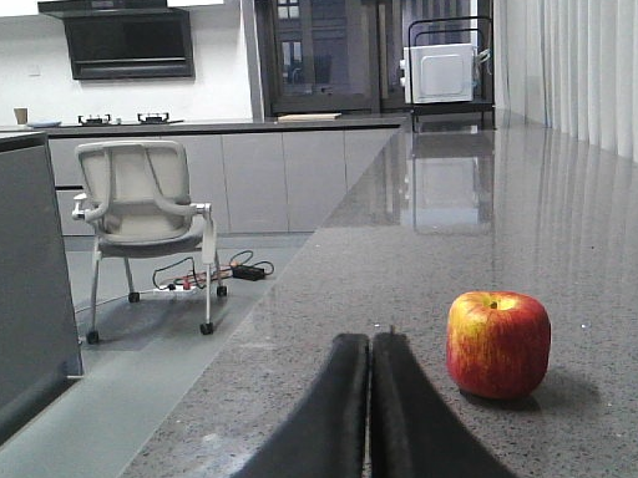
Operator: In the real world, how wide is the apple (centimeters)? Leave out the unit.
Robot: 6.6
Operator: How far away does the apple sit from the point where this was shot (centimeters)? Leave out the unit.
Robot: 38.7
